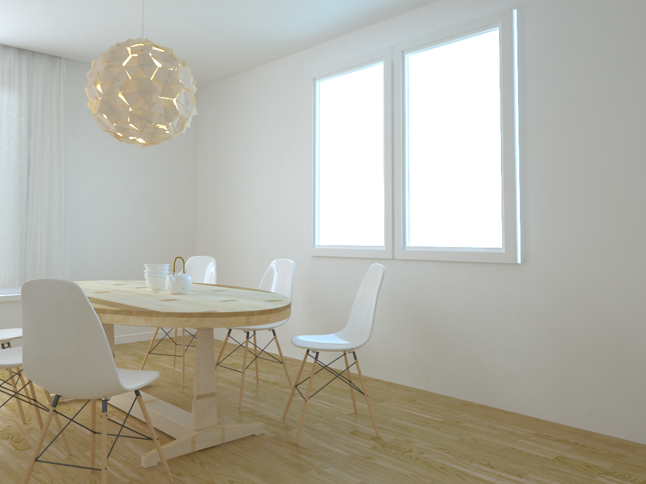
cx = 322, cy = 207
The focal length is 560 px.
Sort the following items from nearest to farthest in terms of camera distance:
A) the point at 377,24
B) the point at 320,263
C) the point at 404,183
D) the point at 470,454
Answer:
the point at 470,454 → the point at 404,183 → the point at 377,24 → the point at 320,263

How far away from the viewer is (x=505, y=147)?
343 cm

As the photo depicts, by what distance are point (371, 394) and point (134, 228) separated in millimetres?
3106

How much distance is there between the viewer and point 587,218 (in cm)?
310

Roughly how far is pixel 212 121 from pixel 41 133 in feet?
5.51

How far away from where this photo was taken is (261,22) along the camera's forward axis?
4290 mm

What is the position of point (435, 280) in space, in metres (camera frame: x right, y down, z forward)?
(0.77, 0.50, 3.82)

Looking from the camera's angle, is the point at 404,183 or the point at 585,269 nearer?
the point at 585,269

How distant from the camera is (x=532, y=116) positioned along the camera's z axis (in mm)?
3361

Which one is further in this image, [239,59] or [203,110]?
[203,110]

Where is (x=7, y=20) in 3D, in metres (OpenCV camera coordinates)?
(-2.41, -1.43, 4.27)

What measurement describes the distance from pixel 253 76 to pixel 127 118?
100 inches

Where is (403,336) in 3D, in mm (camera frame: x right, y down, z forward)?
(576, 933, 4000)

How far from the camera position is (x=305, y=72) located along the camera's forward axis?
490 centimetres

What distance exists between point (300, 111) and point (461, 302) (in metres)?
2.23

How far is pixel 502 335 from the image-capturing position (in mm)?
3445

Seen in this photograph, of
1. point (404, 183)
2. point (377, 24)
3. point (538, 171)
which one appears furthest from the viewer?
point (377, 24)

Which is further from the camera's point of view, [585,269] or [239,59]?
[239,59]

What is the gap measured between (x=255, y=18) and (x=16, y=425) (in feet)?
10.2

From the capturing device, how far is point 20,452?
271cm

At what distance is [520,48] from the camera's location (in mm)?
3434

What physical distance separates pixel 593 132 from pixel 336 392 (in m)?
2.29

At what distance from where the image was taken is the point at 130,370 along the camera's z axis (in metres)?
2.43
